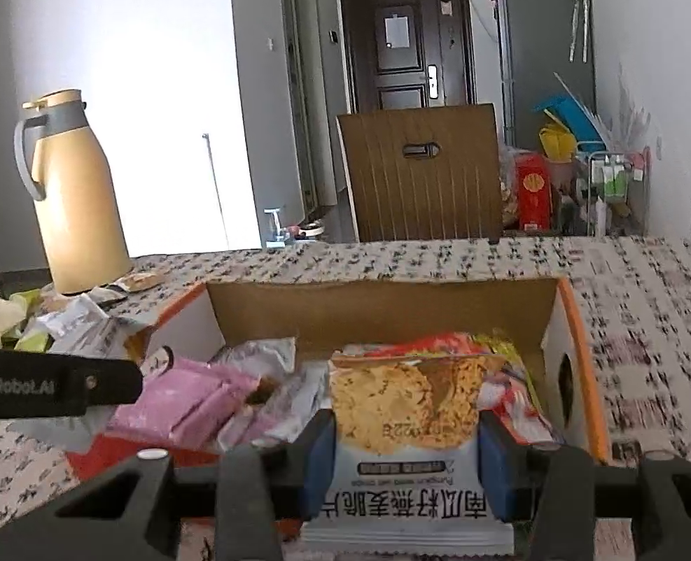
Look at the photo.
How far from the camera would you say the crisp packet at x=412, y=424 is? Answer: 13.2 centimeters
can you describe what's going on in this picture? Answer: a gripper holds a packaged snack in front of an open cardboard box of other packets on a patterned table, with a yellow jug, a chair and a dark door behind.
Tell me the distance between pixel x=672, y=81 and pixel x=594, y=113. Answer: 132.5 centimeters
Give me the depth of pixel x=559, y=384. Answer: 32.6 centimeters
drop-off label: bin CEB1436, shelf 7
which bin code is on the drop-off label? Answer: bin CEB1436
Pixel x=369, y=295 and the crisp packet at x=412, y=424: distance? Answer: 30.5 centimeters
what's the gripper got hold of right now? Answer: it's holding a snack packet with chinese writing that looks upside down.
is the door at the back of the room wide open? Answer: no, the door is closed.
